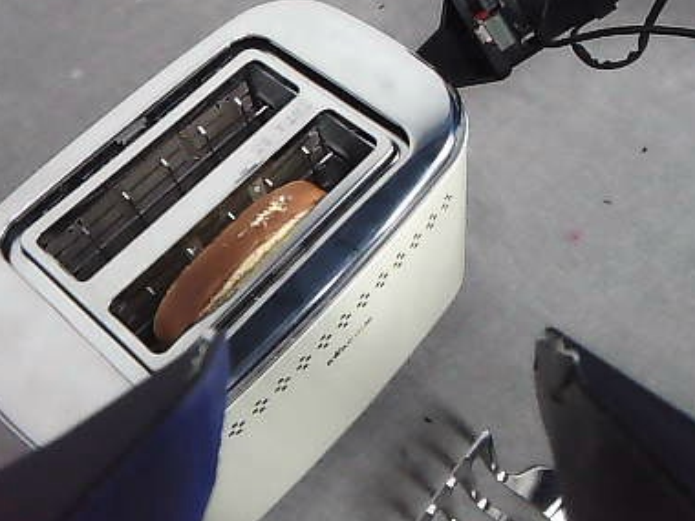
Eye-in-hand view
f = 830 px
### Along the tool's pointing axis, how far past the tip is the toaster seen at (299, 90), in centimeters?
about 29.7 centimeters

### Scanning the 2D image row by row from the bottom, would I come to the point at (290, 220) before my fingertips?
no

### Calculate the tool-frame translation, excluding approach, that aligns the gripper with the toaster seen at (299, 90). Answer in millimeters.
left by 43 millimeters, down by 28 millimeters

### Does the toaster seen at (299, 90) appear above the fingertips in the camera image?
yes

